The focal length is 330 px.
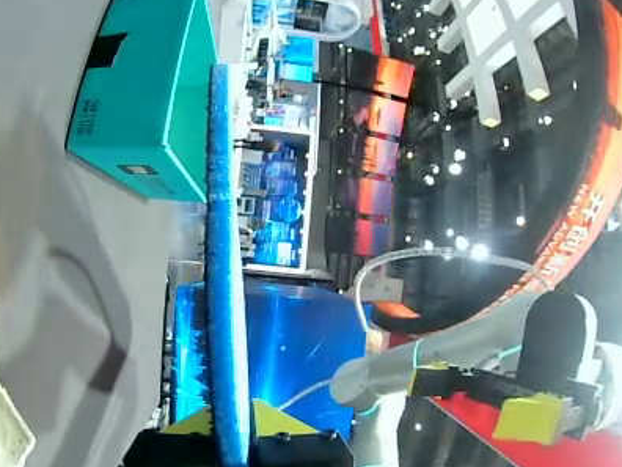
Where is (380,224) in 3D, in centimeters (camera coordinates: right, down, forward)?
(154.4, -23.0, 724.6)

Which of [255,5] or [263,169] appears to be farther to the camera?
[263,169]

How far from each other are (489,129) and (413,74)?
2621 millimetres

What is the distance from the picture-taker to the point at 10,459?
11.4 cm

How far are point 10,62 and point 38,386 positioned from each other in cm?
38.2

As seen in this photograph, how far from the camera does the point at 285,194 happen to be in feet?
23.538

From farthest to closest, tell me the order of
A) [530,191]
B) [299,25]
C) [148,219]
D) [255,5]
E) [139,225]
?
[299,25] → [255,5] → [530,191] → [148,219] → [139,225]

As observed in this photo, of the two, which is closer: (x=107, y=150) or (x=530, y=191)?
(x=107, y=150)

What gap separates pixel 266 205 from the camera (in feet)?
23.496

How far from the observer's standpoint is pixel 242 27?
15.589 ft

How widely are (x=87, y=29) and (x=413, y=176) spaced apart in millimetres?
7451

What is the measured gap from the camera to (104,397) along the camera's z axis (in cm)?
47.3

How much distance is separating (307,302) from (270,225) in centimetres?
479.6

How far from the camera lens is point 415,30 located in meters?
6.973

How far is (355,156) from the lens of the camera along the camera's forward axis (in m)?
7.199

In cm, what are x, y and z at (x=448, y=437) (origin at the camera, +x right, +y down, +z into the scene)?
(263.3, 345.5, 475.8)

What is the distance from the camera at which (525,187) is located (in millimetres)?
4507
